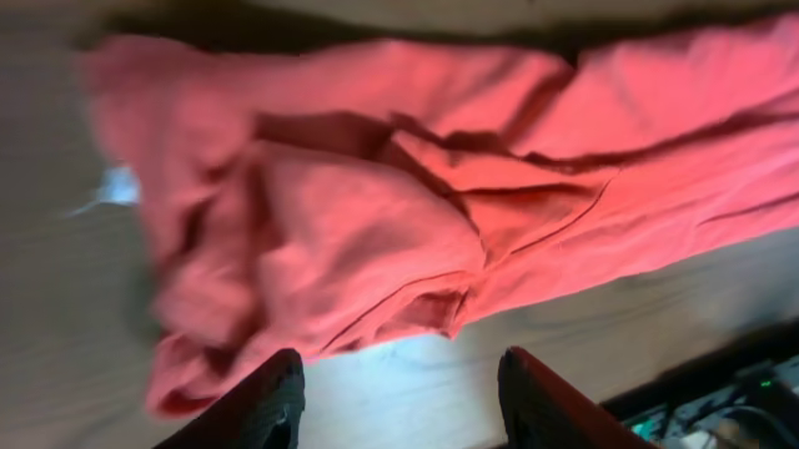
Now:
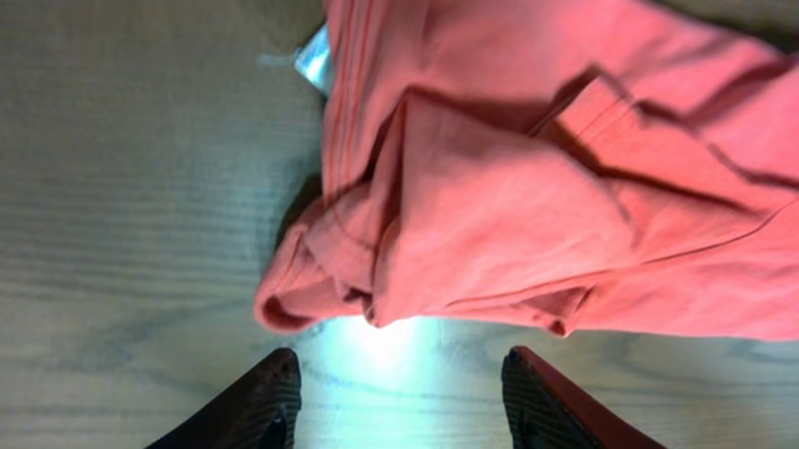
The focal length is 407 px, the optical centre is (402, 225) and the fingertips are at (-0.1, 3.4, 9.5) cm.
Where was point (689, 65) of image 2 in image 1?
[485, 93]
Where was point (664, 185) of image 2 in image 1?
[498, 190]
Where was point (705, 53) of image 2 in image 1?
[497, 77]
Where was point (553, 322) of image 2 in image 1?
[439, 331]
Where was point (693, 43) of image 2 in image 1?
[482, 72]
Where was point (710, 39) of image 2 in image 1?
[498, 63]
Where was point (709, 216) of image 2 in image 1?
[547, 204]
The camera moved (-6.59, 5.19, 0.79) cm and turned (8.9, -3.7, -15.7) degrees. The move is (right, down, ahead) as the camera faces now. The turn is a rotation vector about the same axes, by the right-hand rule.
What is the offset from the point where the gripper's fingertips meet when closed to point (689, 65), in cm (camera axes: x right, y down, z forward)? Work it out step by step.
Match in image 1: (485, 93)
Lens distortion: small
Without the rotation = (485, 93) rotated by (-8.9, 3.7, 15.7) degrees = (533, 188)
Parallax in x = 533 - 689 = -156 px
Pixels from centre = 533 - 402 = 131 px
Depth = (focal length × move right - pixels from centre × move ahead) / parallax = (407 × (-6.59) - 131 × 0.79) / (-156) = (-2682.13 - 103.49) / (-156) = -2785.62 / (-156) = 17.9 cm
Right of the camera ≈ 12.9 cm
Down from the camera ≈ -7.1 cm
Offset = (right, down, depth) - fingertips = (12.9, -7.1, 17.9) - (-0.1, 3.4, 9.5) = (13.0, -10.5, 8.4) cm
Between the fingers? no
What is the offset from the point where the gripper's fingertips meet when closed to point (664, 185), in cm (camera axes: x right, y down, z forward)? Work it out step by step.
Match in image 1: (498, 190)
Lens distortion: small
Without the rotation = (498, 190) rotated by (-8.9, 3.7, 15.7) degrees = (524, 284)
Parallax in x = 524 - 664 = -140 px
Pixels from centre = 524 - 402 = 122 px
Depth = (focal length × move right - pixels from centre × move ahead) / parallax = (407 × (-6.59) - 122 × 0.79) / (-140) = (-2682.13 - 96.38) / (-140) = -2778.51 / (-140) = 19.8 cm
Right of the camera ≈ 12.9 cm
Down from the camera ≈ -2.0 cm
Offset = (right, down, depth) - fingertips = (12.9, -2.0, 19.8) - (-0.1, 3.4, 9.5) = (13.0, -5.4, 10.3) cm
Between the fingers? no
